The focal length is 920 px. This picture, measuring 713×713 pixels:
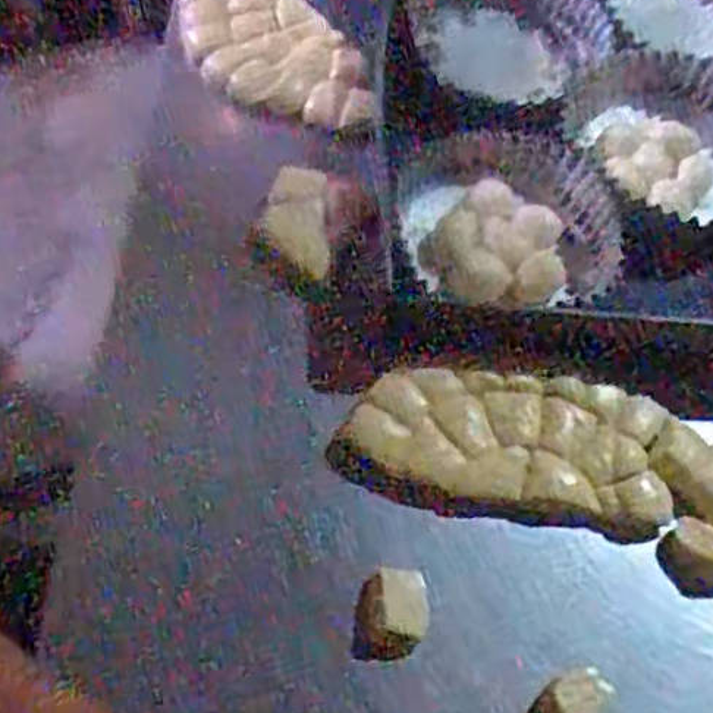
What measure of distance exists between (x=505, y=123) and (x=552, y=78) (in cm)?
9.8

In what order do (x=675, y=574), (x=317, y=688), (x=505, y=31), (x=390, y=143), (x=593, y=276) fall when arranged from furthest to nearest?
1. (x=505, y=31)
2. (x=390, y=143)
3. (x=593, y=276)
4. (x=675, y=574)
5. (x=317, y=688)

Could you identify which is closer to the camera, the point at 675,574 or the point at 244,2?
the point at 675,574

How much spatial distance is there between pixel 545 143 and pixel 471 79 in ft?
0.542

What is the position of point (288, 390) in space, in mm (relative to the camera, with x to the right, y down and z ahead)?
(-43, 21, 584)

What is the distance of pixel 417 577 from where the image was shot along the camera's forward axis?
0.559 metres

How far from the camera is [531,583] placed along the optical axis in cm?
57.0

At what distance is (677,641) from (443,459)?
0.564 feet

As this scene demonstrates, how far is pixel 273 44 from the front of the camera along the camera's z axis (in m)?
0.772

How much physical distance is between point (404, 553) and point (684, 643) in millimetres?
172

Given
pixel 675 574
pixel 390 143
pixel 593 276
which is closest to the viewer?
pixel 675 574

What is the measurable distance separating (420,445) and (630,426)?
13.8 centimetres

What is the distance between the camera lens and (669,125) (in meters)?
0.727

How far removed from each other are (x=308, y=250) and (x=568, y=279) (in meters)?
0.186

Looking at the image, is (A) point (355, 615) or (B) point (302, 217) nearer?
(A) point (355, 615)

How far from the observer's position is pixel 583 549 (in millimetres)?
580

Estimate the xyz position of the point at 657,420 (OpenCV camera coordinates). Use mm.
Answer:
(197, 41, 607)

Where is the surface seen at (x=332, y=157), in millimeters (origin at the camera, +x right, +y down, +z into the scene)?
(-19, -158, 723)

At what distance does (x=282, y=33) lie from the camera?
2.542 ft

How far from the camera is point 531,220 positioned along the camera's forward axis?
66.7cm

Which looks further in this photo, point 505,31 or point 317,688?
point 505,31

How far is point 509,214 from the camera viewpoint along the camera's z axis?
0.672 m

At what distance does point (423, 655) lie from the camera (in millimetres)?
541
